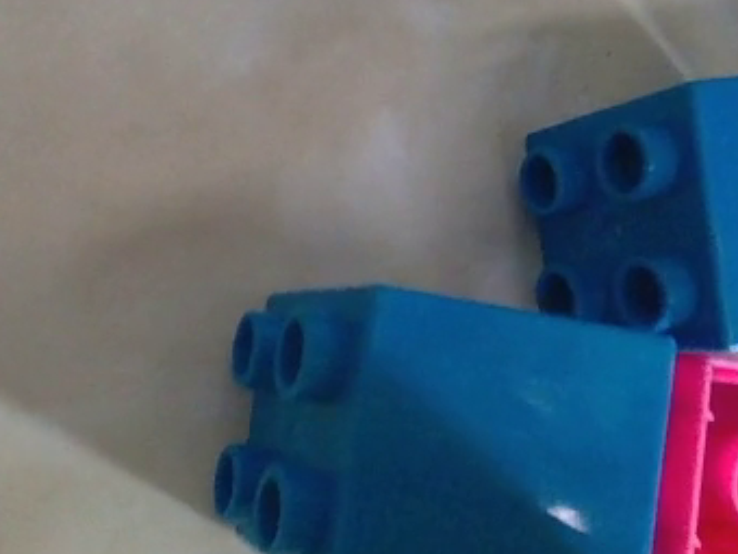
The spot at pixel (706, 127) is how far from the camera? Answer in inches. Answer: 4.0
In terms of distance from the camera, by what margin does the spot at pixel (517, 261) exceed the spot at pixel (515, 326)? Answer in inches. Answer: 1.5
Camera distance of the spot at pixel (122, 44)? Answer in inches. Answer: 4.1
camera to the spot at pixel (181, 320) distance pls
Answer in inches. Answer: 4.2
